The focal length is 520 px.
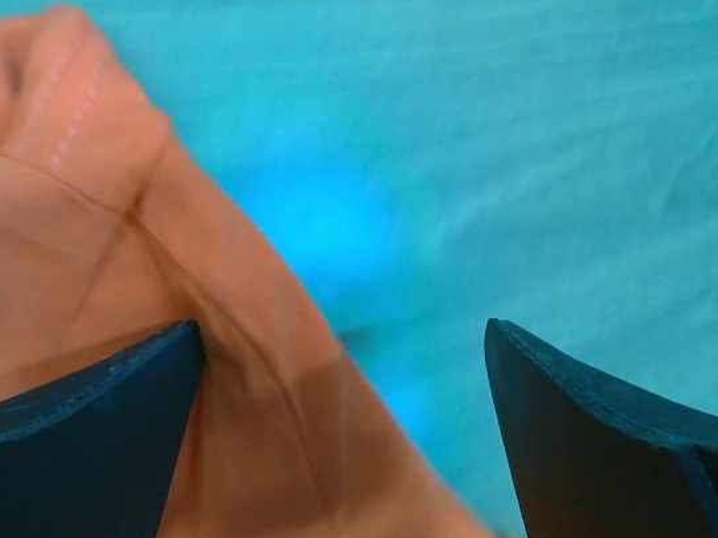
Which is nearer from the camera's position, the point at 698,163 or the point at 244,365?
the point at 244,365

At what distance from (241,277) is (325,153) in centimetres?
5.5

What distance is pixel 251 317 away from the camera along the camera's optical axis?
14.5 cm

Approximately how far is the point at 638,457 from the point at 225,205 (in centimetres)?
11.7

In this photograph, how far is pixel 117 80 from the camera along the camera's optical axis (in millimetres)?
140

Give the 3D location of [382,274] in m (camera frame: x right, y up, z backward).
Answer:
(0.008, -0.002, -0.184)

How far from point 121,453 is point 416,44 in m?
0.165

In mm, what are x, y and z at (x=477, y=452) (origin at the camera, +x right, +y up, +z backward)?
(46, -70, -199)

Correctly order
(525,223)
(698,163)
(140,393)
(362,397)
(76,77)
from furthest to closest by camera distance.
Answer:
(698,163) > (525,223) > (362,397) > (76,77) > (140,393)

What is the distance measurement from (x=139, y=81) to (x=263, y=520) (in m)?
0.133

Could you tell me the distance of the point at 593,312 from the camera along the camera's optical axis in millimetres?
228

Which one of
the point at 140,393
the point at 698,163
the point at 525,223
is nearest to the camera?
the point at 140,393

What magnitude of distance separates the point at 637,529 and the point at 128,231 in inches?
5.16

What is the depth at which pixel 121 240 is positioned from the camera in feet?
0.460

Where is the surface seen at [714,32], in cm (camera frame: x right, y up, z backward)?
(19.0, 12.6, -27.5)

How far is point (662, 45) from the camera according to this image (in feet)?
0.839

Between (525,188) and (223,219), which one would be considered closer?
(223,219)

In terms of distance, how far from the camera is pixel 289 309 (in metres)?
0.152

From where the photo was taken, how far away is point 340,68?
0.179m

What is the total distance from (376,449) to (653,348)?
6.23 inches

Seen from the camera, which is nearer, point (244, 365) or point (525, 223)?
point (244, 365)

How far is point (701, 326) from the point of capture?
0.262m

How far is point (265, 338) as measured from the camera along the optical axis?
0.482 feet
